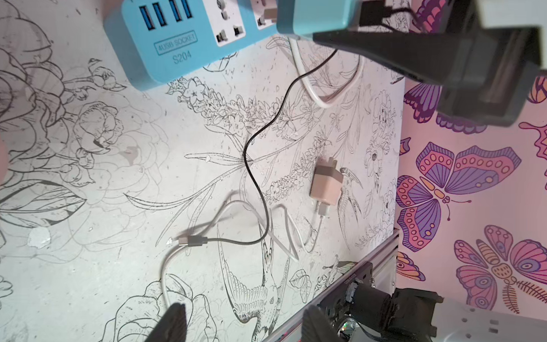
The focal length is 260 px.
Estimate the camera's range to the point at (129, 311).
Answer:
18.5 centimeters
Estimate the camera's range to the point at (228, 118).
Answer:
24.4 centimeters
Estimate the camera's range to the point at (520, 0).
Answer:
6.9 centimeters
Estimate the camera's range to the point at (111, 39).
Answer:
15.7 centimeters
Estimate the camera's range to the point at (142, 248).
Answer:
18.9 centimeters
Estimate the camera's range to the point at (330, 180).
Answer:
35.8 centimeters
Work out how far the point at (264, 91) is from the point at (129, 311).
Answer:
22.8 centimeters
